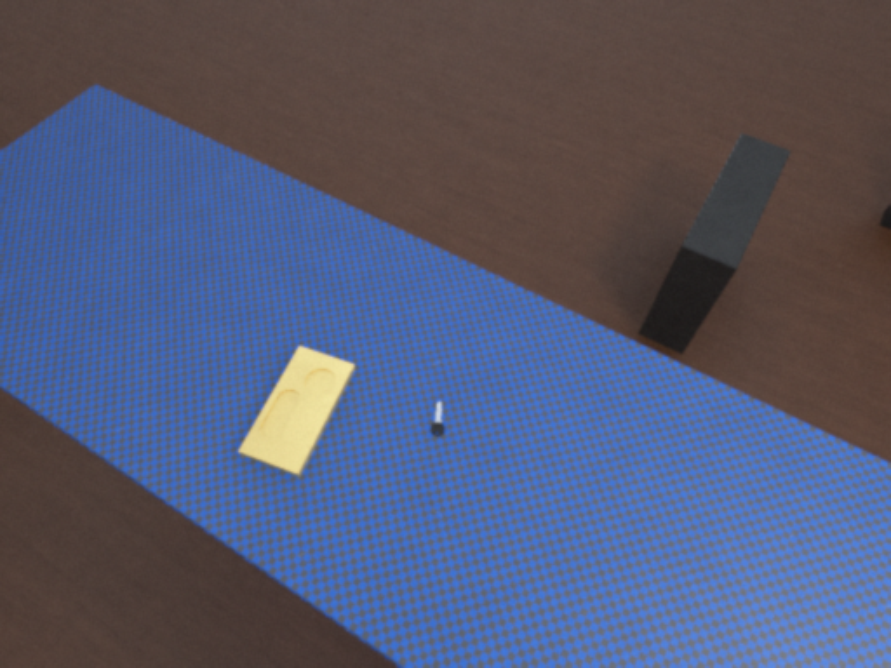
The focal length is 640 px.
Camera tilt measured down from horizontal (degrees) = 58
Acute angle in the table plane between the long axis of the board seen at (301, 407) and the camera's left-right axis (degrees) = 69
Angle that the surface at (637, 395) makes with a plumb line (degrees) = 90
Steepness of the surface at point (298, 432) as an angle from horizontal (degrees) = 1
